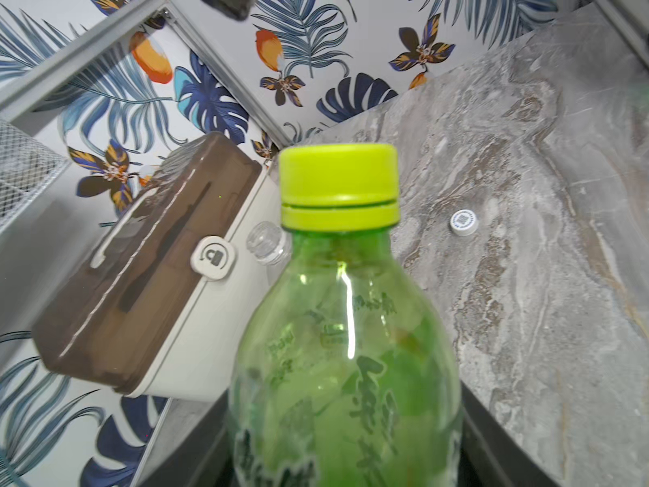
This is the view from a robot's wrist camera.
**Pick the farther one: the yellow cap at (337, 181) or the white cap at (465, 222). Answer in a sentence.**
Depth comparison of the yellow cap at (337, 181) and the white cap at (465, 222): the farther is the white cap.

